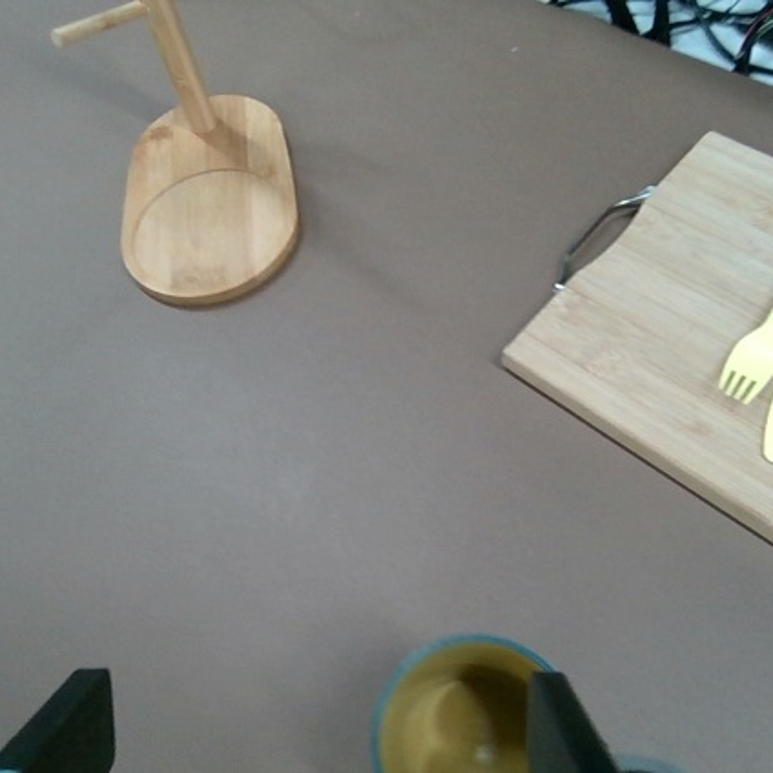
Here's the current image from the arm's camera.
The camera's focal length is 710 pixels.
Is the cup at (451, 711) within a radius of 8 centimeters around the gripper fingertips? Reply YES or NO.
NO.
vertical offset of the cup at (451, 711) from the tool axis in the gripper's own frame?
Down: 6.3 centimeters.
